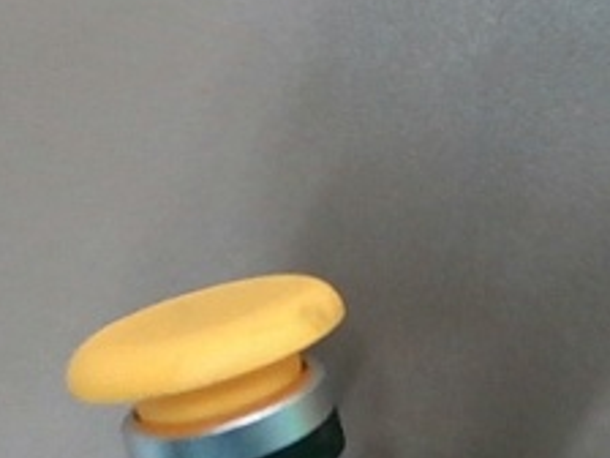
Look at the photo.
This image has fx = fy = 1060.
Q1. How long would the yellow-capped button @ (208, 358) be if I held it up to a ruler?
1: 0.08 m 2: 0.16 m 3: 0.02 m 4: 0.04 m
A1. 4

